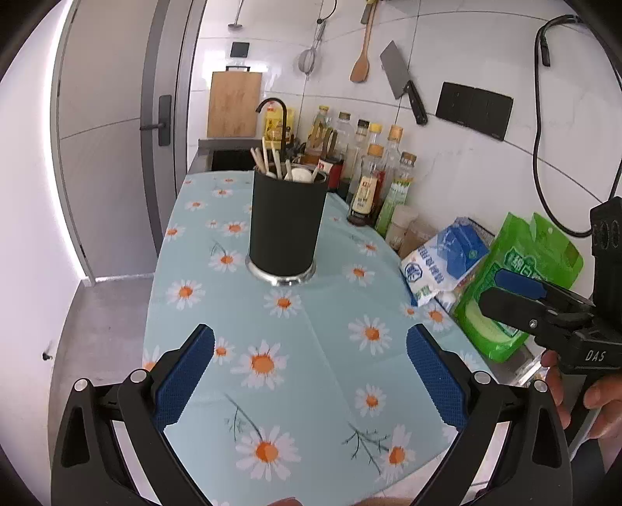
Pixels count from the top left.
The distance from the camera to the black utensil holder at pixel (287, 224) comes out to 32.0 centimeters.
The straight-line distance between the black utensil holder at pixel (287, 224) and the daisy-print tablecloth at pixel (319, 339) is 15.8 centimeters.
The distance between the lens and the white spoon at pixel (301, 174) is 31.4 centimeters.
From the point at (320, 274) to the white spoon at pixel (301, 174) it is 17.3 centimeters.
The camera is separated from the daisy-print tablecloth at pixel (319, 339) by 30.3 centimeters.
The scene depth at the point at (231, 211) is 54.0 centimeters.
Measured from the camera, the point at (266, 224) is 32.5 centimeters away.
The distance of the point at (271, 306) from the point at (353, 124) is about 65.8 centimeters.
